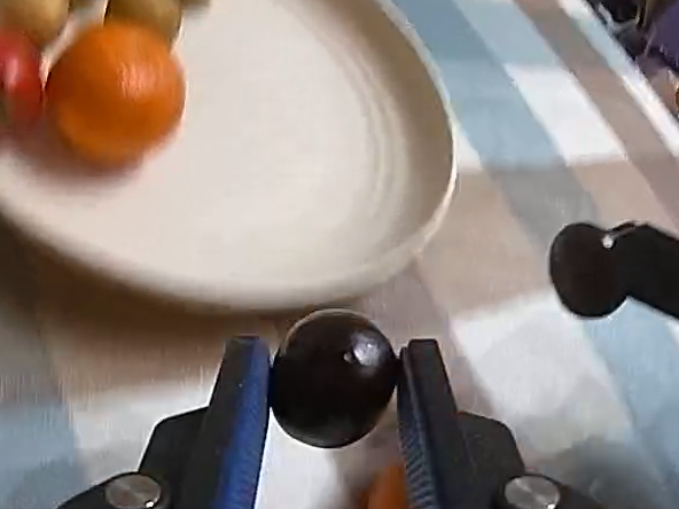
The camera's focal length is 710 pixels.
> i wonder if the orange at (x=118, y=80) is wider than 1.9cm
Yes.
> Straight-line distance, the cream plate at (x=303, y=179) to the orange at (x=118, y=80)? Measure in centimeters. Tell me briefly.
About 8.1cm.
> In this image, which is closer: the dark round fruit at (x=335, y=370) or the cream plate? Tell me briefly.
It's the dark round fruit.
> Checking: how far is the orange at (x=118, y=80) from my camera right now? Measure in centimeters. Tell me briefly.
Close to 18.8cm.
